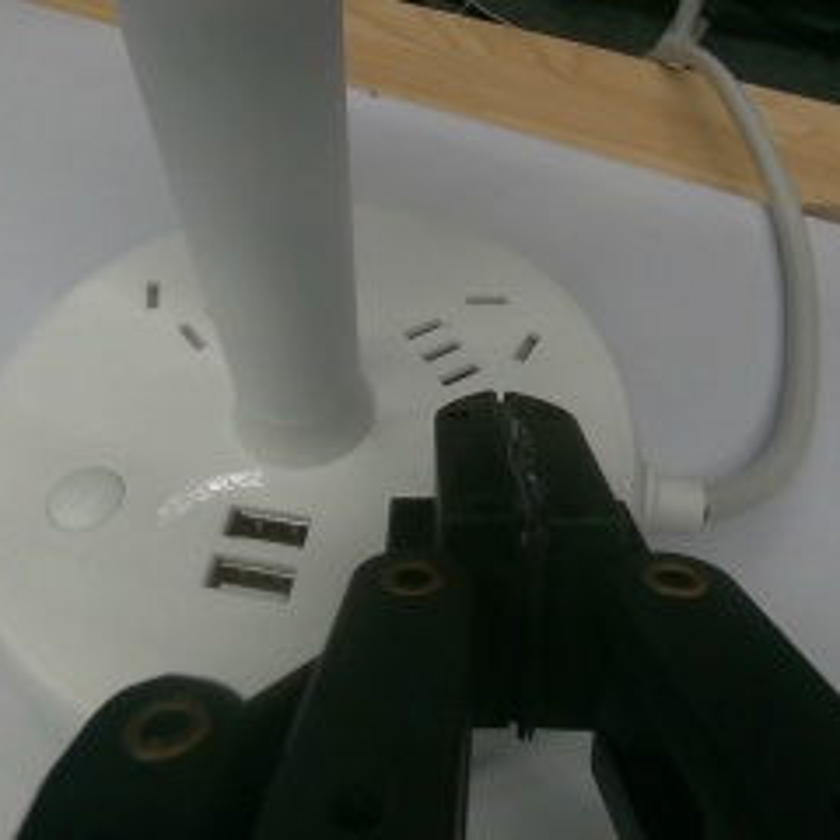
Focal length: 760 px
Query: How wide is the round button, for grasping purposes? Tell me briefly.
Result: About 12 mm.
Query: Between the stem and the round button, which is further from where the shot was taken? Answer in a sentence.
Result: The round button is deeper.
